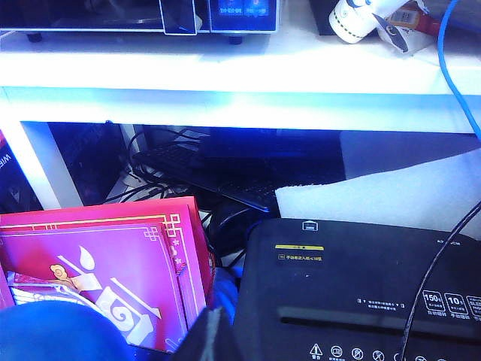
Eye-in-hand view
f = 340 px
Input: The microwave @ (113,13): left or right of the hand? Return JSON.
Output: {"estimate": "left"}
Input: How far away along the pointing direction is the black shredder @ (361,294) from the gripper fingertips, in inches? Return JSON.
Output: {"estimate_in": 8.5}
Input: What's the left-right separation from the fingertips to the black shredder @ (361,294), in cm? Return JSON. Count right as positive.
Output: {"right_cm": 14.2}
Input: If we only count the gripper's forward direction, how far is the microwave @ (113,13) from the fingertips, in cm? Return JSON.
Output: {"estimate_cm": 40.6}
